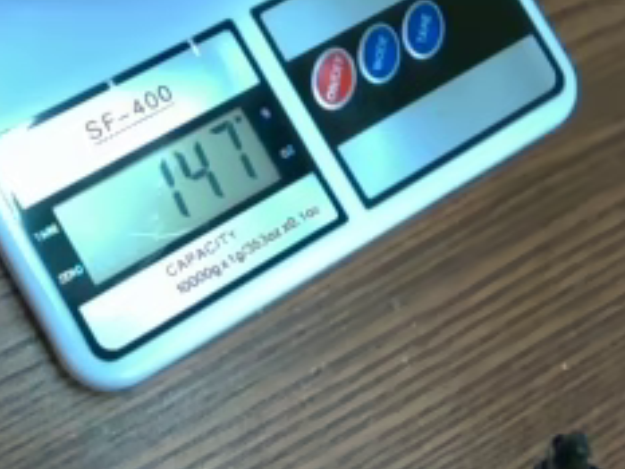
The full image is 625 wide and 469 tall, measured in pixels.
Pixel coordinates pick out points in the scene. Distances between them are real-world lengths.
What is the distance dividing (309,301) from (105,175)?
0.06m

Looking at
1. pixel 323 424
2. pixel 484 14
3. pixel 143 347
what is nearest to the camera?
pixel 143 347

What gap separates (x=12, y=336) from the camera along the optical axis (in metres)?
0.19

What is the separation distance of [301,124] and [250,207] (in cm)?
2.4

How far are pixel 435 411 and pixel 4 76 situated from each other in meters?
0.13

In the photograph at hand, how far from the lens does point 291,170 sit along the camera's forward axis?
209 millimetres

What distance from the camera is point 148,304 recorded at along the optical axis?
0.19 m

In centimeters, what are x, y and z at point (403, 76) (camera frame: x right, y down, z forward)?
(2.2, -3.9, 22.4)

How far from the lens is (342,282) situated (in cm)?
22.5

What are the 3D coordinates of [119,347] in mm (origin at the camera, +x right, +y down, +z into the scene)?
(-42, 25, 187)

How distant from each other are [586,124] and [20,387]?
6.64 inches

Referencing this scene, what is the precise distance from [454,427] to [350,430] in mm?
27

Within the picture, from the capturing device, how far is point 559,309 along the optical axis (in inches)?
9.56

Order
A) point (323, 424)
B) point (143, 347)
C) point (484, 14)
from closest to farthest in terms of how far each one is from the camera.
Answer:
point (143, 347) → point (323, 424) → point (484, 14)

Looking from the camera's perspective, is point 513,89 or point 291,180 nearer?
point 291,180

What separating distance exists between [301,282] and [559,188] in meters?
0.08

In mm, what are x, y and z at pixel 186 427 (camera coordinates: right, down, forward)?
(-30, 45, 203)

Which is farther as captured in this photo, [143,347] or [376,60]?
[376,60]

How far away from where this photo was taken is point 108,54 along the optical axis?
0.645 ft

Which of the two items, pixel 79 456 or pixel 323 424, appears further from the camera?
pixel 323 424

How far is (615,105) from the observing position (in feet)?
0.87

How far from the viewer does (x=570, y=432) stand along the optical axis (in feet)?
0.77

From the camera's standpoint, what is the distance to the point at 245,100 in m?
0.21
